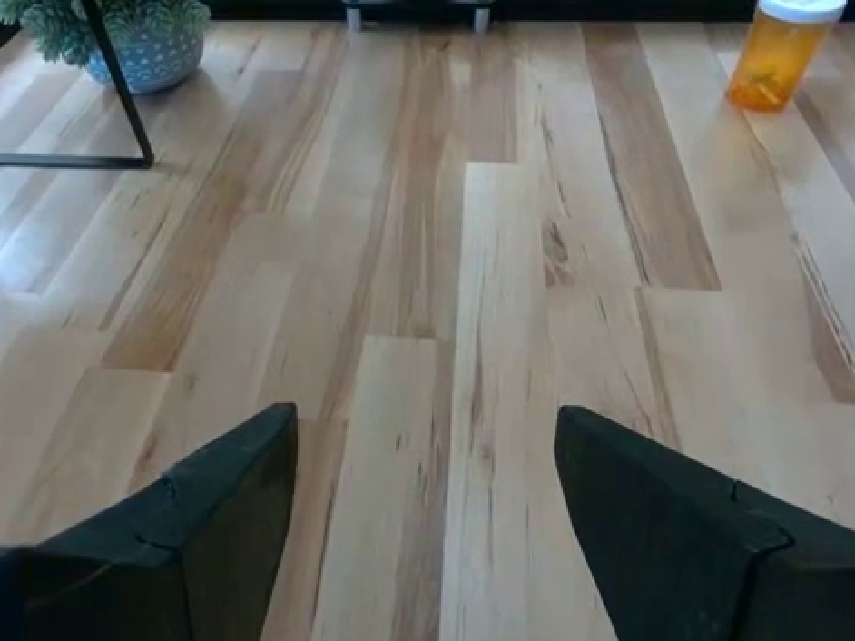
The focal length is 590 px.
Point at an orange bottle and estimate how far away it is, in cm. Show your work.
Location: (766, 53)
Endpoints: (748, 37), (809, 59)
Size in pixels = sqrt((809 - 748)**2 + (59 - 37)**2) = 65 px
Physical size ~ 4.0 cm
Distance from the camera = focal length * physical size / size in pixels = 590 * 4.0 / 65 = 36.3 cm
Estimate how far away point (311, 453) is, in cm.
25.4
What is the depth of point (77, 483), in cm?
25.0
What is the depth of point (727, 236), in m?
0.32
